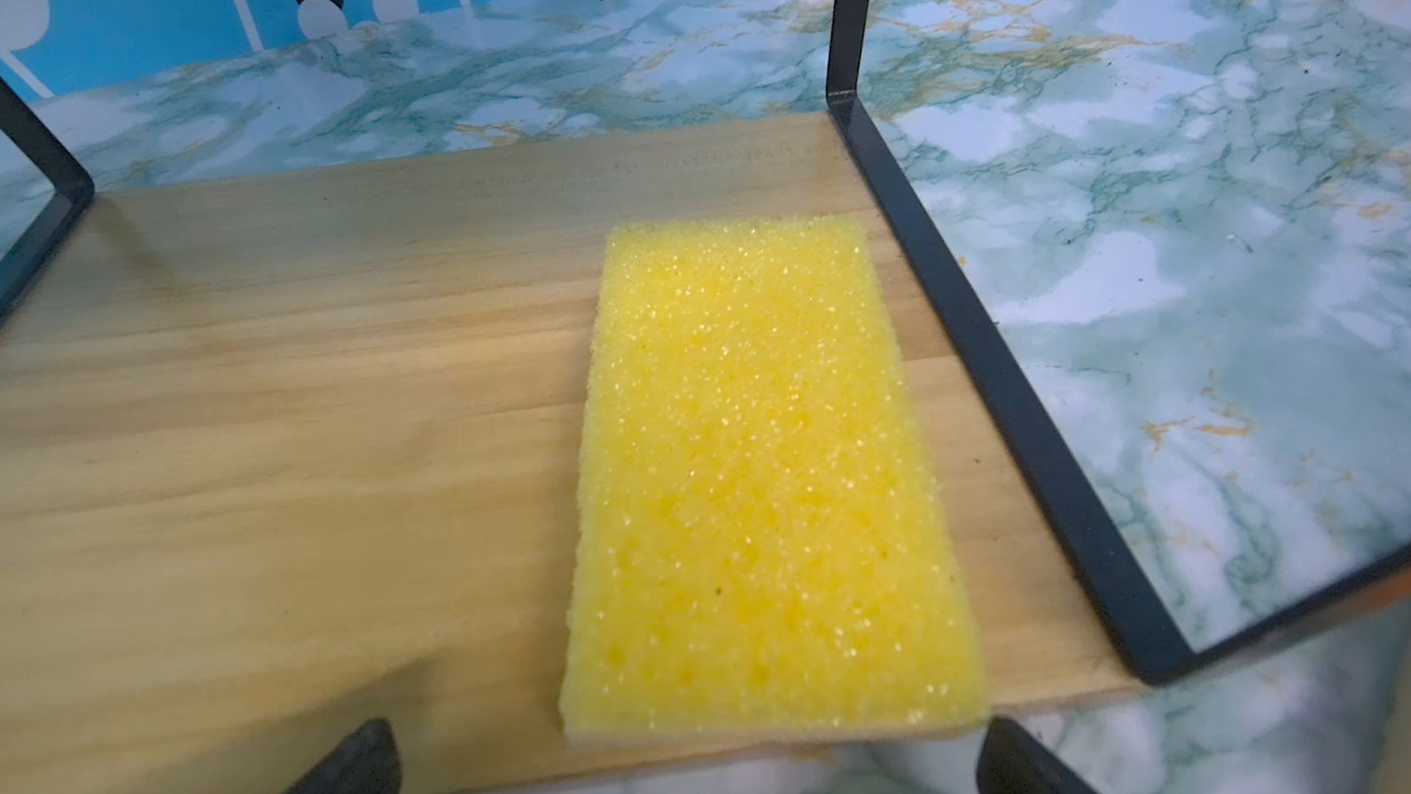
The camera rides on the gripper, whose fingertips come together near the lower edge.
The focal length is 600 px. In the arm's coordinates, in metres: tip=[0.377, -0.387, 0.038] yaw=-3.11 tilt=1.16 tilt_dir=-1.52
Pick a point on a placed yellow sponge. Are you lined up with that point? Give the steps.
Placed yellow sponge: at (767, 609)
Spot straight below the gripper: (680, 753)
Offset right in the image ~ 0.015 m
Offset up in the image ~ 0.018 m
Image right, in the arm's axes = (cos(yaw), sin(yaw)) = (cos(-3.11), sin(-3.11)) = (-1.000, -0.032)
Image up, in the arm's axes = (-sin(yaw), cos(yaw)) = (0.032, -1.000)
Move = offset right * image right + offset up * image up = 0.015 * (-1.000, -0.032) + 0.018 * (0.032, -1.000) = (-0.014, -0.018) m
New position = tip + move = (0.377, -0.387) + (-0.014, -0.018) = (0.363, -0.405) m
Distance to move = sqrt((-0.014)**2 + (-0.018)**2) = 0.023 m
Lined up (within 0.02 m)? 0.023 >= 0.02, so no
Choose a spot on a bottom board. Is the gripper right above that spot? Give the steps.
Bottom board: at (217, 531)
Spot straight below the gripper: (680, 753)
Offset right in the image ~ -0.106 m
Offset up in the image ~ 0.045 m
Image right, in the arm's axes = (cos(yaw), sin(yaw)) = (cos(-3.11), sin(-3.11)) = (-1.000, -0.032)
Image up, in the arm's axes = (-sin(yaw), cos(yaw)) = (0.032, -1.000)
Move = offset right * image right + offset up * image up = -0.106 * (-1.000, -0.032) + 0.045 * (0.032, -1.000) = (0.107, -0.042) m
New position = tip + move = (0.377, -0.387) + (0.107, -0.042) = (0.484, -0.429) m
Distance to move = sqrt(0.107**2 + (-0.042)**2) = 0.115 m
Lined up (within 0.02 m)? 0.115 >= 0.02, so no
